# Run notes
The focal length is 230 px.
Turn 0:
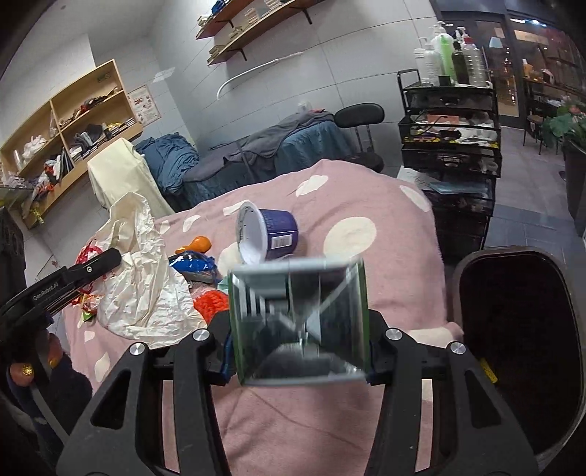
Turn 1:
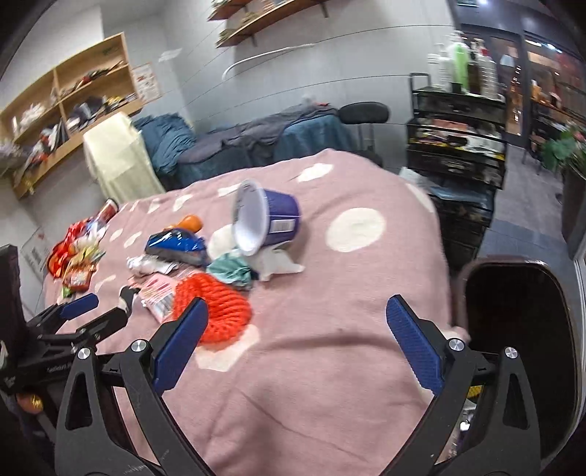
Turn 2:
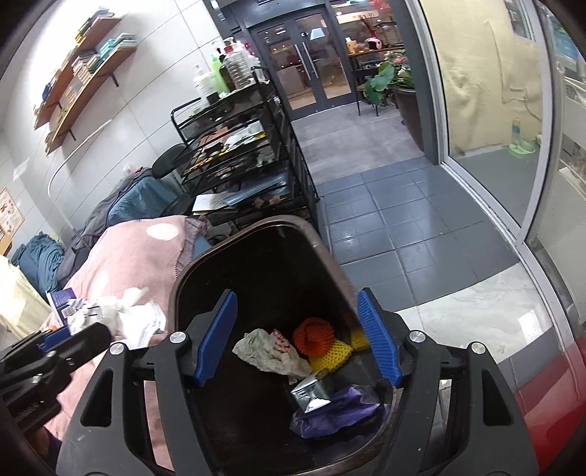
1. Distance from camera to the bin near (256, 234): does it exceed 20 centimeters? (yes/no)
yes
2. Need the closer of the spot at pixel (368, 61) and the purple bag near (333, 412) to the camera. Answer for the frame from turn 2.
the purple bag near (333, 412)
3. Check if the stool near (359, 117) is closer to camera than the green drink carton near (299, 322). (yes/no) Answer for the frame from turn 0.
no
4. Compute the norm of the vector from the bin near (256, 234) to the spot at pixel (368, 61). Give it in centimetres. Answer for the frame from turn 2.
409.8 centimeters
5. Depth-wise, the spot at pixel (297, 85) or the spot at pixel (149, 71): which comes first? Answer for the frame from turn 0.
the spot at pixel (297, 85)
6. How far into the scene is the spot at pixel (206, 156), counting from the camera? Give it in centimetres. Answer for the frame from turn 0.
200.7 centimeters
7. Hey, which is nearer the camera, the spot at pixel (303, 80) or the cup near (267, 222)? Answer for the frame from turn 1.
the cup near (267, 222)
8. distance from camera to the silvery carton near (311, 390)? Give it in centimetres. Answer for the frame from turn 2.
27.2 centimeters
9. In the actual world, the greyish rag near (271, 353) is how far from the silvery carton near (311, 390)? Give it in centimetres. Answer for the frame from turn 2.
12.4 centimeters
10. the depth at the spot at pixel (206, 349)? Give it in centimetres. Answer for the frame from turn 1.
18.4 centimeters
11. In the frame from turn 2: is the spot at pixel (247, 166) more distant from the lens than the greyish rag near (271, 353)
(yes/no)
yes
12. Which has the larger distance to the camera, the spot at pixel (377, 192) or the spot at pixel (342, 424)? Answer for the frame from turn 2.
the spot at pixel (377, 192)
